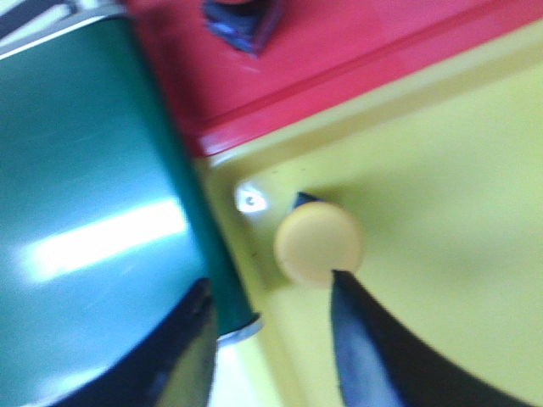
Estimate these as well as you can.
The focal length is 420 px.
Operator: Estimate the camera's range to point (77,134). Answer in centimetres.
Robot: 18.4 centimetres.
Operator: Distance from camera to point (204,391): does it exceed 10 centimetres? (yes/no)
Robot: No.
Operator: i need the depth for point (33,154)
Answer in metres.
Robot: 0.184 metres.
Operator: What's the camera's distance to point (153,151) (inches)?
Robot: 7.3 inches.
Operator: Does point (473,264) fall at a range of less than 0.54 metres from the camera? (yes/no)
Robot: Yes.
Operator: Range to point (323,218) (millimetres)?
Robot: 177 millimetres.
